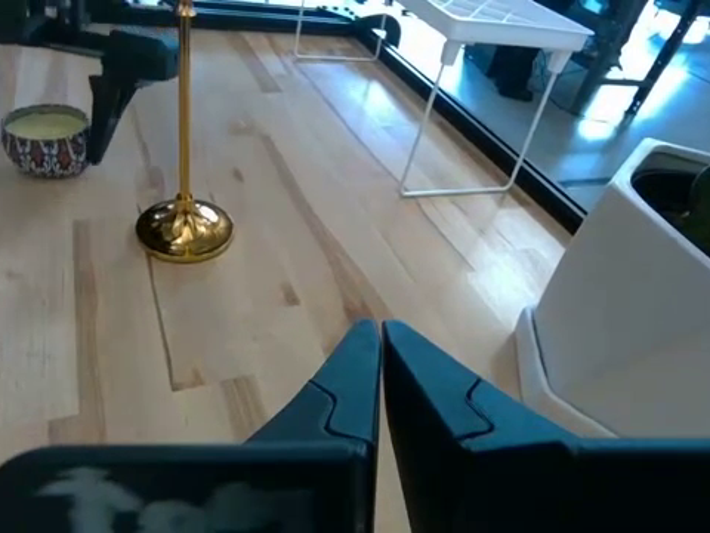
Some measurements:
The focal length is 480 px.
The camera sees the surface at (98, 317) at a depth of 10.8 inches.
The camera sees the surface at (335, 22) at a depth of 28.9 inches.
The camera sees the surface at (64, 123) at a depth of 14.3 inches.
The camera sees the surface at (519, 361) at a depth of 12.2 inches.
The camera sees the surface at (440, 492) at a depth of 2.7 inches.
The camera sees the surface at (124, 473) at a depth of 1.3 inches.
